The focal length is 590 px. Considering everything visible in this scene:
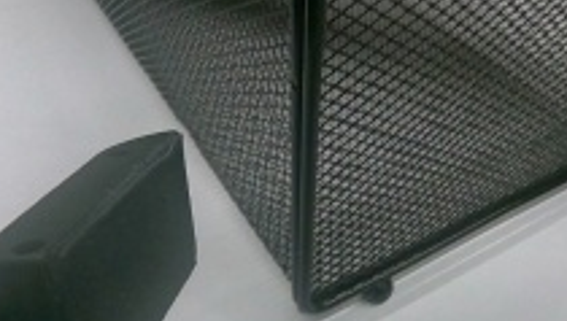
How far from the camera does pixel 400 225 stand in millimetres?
171

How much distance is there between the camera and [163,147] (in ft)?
0.32

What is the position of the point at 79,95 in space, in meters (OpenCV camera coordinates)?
(-0.085, -0.028, 0.272)

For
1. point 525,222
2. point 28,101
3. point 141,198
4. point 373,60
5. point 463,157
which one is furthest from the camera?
point 28,101

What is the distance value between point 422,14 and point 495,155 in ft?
0.23

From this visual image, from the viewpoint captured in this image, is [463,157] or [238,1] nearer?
[238,1]

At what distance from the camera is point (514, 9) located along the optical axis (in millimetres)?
136

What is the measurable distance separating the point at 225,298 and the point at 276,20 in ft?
0.33

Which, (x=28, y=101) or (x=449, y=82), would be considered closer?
(x=449, y=82)

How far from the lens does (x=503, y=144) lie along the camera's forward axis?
17.4 centimetres

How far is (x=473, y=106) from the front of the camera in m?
0.15

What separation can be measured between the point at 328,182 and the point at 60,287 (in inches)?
3.15

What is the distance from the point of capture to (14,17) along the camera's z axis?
321 mm

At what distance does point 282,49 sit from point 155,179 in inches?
1.90

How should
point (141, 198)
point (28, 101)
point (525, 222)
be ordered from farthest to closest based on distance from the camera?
point (28, 101) → point (525, 222) → point (141, 198)

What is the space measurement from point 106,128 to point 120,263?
0.18 metres

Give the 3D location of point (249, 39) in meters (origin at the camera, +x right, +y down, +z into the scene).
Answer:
(-0.007, -0.029, 0.143)

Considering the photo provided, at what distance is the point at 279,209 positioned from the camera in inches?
6.53

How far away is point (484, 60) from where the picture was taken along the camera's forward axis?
0.469ft

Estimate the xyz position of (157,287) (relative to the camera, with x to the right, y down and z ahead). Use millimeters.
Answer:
(-18, 19, 93)

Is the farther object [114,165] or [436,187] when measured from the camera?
[436,187]

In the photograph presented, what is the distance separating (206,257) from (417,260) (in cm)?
7.0

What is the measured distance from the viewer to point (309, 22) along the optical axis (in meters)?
0.11
